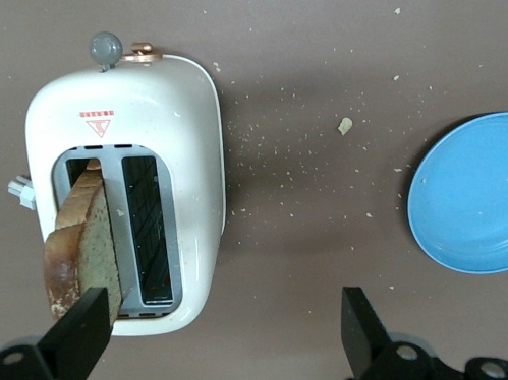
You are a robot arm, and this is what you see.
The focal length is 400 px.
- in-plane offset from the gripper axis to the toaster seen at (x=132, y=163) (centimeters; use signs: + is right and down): (-8.1, -3.7)
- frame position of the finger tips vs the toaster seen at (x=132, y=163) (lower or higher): lower
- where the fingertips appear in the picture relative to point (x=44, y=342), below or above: above
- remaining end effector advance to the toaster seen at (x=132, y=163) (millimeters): 143
